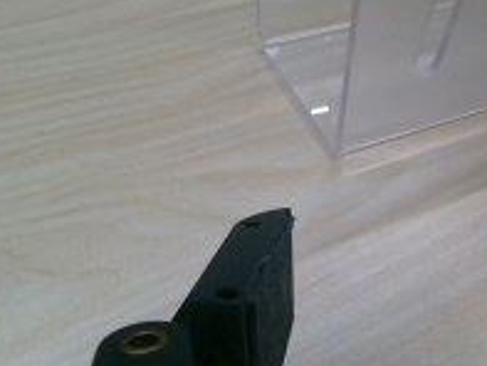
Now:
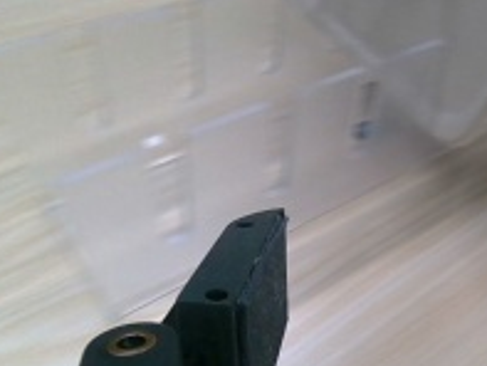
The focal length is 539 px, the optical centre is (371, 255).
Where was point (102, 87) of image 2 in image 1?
out of view
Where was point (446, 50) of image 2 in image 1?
out of view
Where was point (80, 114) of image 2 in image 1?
out of view
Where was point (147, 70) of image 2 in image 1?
out of view
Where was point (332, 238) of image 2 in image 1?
out of view
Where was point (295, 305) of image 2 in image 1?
out of view
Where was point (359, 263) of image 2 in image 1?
out of view
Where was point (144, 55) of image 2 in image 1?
out of view
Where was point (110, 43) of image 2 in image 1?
out of view
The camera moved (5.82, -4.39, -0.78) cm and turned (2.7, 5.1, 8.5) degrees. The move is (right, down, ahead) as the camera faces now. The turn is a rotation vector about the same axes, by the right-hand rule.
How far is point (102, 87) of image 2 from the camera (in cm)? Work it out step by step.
Match in image 1: out of view, so can't triangulate
Depth by eye ≈ 19.7 cm
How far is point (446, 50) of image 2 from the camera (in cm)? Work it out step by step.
Match in image 1: out of view, so can't triangulate
Depth by eye ≈ 20.1 cm
